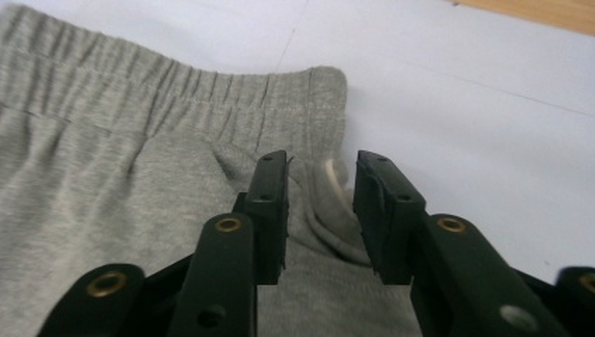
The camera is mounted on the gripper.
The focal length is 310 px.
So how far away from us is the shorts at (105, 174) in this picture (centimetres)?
The shorts at (105, 174) has a depth from the camera of 12.7 cm.

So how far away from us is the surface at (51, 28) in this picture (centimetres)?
The surface at (51, 28) has a depth from the camera of 16.4 cm.

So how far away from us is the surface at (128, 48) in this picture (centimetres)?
The surface at (128, 48) has a depth from the camera of 16.0 cm.

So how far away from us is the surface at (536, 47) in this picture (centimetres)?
The surface at (536, 47) has a depth from the camera of 16.3 cm.

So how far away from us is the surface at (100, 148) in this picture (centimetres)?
The surface at (100, 148) has a depth from the camera of 13.6 cm.

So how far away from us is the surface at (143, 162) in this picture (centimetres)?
The surface at (143, 162) has a depth from the camera of 13.0 cm.

